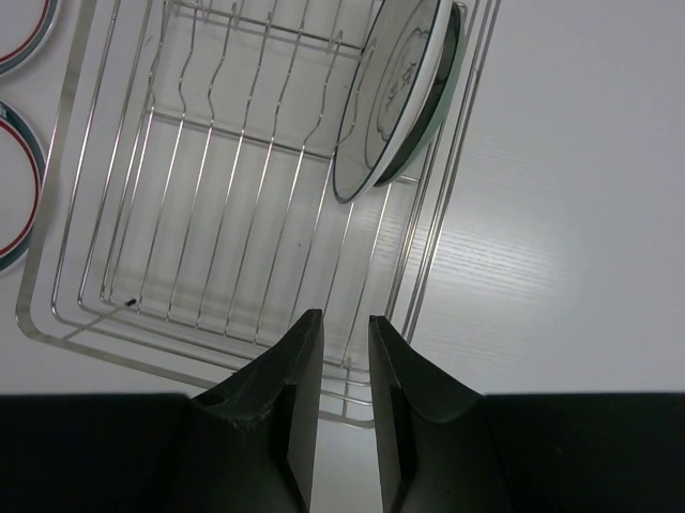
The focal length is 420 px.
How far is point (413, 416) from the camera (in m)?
0.06
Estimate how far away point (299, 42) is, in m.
0.42
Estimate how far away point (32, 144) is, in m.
0.43
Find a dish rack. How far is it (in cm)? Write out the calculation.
Pixel: (191, 230)
Edge pixels: (57, 120), (443, 217)
Apparent size = √((443 - 57)² + (217 - 120)²) = 398 px
Real size ≈ 40.9 cm
Depth = focal length · real size / apparent size = 420 · 40.9 / 398 = 43.2 cm
